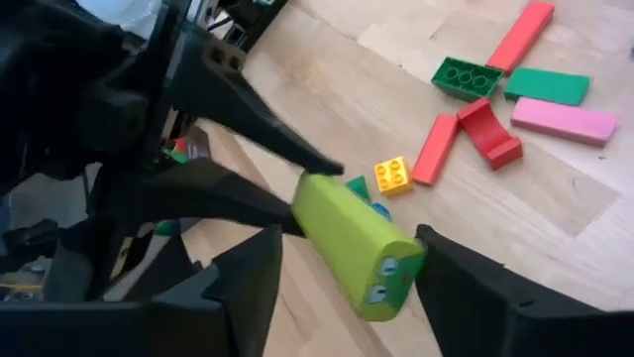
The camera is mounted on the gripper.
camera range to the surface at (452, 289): 3.1 in
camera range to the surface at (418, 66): 15.4 in
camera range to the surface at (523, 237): 10.9 in
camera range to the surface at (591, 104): 11.0 in
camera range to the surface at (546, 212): 10.8 in
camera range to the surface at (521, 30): 12.6 in
